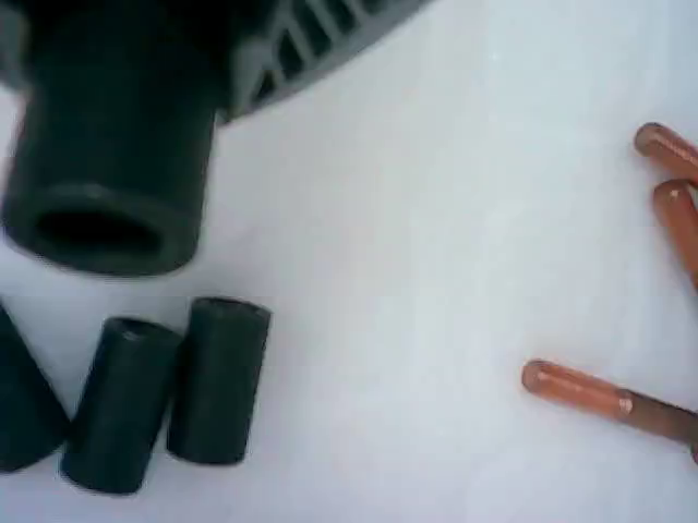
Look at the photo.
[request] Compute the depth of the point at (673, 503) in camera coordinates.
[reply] Roughly 19.4 cm
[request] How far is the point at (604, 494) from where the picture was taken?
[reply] Roughly 19.6 cm
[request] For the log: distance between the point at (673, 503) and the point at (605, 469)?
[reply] Roughly 2.9 cm
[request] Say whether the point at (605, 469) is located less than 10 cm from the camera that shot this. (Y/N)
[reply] N
